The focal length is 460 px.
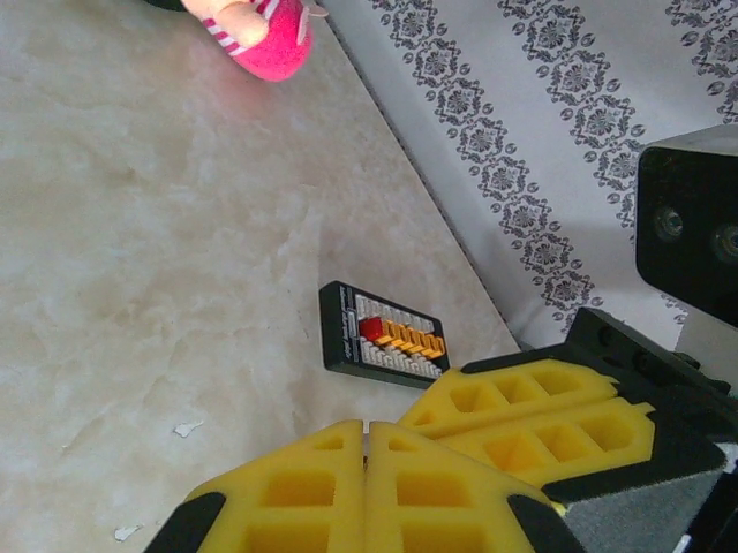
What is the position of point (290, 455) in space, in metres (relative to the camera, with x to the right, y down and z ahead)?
(-0.012, 0.029, 0.076)

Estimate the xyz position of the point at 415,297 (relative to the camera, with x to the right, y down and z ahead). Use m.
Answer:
(0.055, 0.018, 0.463)

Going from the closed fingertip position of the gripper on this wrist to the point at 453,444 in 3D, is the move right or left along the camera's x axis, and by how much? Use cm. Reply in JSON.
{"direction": "right", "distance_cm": 2.0}

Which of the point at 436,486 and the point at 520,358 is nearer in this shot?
the point at 436,486

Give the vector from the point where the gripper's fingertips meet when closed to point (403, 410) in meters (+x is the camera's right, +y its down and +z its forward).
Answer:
(0.034, 0.074, 0.281)

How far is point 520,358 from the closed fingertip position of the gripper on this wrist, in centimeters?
6.2

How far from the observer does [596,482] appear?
89 millimetres

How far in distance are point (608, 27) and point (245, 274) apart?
19.48 inches

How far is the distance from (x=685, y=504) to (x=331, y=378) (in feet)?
0.84

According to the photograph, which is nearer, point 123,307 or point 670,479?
point 670,479

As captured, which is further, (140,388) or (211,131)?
(211,131)

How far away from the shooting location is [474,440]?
0.343ft

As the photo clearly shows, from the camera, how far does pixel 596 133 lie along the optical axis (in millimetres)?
545

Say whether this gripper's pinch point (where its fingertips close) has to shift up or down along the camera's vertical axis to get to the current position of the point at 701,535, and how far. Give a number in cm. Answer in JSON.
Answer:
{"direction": "down", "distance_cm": 2.6}

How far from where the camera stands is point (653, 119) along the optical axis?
1.685 feet

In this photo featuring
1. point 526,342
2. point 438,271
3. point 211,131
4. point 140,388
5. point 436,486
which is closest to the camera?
point 436,486

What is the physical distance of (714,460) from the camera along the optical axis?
9.1 centimetres

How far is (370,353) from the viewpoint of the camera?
0.35 m

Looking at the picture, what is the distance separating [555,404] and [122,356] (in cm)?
20.6

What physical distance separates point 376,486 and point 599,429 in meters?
0.07

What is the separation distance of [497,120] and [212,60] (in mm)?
374

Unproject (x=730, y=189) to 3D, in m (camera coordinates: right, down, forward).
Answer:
(0.081, -0.020, 0.099)

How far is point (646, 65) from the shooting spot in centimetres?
50.0

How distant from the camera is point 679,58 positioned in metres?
0.48

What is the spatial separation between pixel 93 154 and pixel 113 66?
78mm

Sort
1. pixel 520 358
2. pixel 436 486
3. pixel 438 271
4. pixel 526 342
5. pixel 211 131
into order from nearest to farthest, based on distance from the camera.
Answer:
pixel 436 486 → pixel 520 358 → pixel 211 131 → pixel 438 271 → pixel 526 342

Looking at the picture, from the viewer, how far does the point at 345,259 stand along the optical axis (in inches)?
15.84
